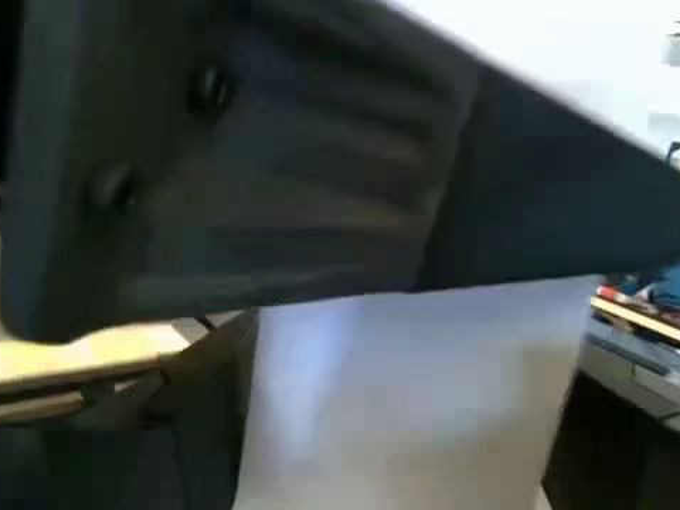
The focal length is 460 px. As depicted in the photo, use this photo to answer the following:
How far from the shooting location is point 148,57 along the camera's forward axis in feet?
0.128

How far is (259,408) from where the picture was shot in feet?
0.269

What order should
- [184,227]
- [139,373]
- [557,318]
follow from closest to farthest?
[184,227] → [557,318] → [139,373]

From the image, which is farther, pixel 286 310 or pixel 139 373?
pixel 139 373

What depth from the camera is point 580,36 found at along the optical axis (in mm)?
59

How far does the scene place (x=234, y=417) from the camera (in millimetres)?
85

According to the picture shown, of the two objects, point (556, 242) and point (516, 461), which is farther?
point (516, 461)

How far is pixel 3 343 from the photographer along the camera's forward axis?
1.814 feet

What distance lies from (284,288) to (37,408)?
518 millimetres

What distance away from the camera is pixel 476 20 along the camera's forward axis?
5.9cm

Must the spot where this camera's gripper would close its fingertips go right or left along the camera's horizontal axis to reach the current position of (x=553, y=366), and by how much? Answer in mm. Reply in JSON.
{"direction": "right", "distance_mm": 24}

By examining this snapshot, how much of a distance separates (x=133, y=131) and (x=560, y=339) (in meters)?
0.067

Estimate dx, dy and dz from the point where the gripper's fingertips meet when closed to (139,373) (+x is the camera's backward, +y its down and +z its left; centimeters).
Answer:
(-45.7, 12.7, 25.8)

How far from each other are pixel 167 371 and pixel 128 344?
0.635 m

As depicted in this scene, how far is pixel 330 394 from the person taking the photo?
0.078m

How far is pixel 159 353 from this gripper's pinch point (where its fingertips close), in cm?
59.6

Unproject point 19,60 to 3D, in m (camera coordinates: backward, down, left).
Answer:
(-0.041, -0.018, 0.029)

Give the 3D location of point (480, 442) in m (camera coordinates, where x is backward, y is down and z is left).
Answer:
(-0.080, 0.033, -0.025)

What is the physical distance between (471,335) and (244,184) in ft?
0.148

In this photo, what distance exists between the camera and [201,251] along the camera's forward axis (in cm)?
5.0

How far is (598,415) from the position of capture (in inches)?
2.82

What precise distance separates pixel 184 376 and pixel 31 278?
34mm

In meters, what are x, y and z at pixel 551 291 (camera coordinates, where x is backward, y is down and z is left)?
(-0.070, 0.006, -0.033)

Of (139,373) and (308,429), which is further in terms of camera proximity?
(139,373)

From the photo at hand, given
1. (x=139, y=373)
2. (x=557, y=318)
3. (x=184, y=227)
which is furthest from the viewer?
(x=139, y=373)

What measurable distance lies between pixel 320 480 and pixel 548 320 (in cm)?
4.8

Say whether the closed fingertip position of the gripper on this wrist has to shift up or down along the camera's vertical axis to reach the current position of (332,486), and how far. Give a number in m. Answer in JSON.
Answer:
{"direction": "down", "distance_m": 0.023}
